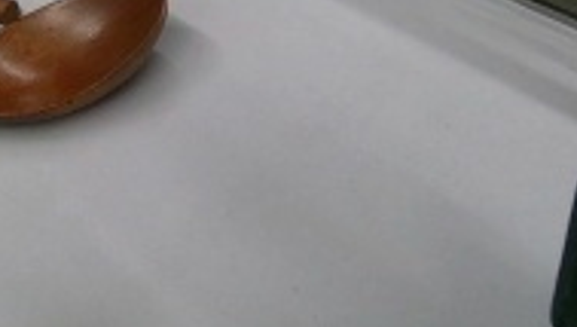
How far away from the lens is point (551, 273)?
0.502ft

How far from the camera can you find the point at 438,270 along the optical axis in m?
0.153

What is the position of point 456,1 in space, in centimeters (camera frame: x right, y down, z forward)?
(4.9, -4.8, 20.7)

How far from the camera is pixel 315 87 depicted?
18.6 cm

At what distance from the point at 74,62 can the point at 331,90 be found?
0.070 metres

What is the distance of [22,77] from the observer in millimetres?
169

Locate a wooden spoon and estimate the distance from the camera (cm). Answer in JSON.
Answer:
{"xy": [32, 59], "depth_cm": 17.2}

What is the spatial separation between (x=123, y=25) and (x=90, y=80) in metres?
0.018

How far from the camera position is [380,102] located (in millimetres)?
182

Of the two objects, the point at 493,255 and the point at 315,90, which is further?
the point at 315,90

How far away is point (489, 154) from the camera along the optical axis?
0.566 ft

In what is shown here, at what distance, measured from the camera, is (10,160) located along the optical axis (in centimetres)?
16.9

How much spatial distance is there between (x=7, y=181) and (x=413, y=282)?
0.102 metres

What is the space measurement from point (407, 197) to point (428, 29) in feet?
0.196

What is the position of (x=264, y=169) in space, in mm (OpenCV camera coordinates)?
(-7, 1, 168)

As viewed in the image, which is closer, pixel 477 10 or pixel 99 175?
pixel 99 175

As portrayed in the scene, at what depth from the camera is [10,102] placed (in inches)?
6.56
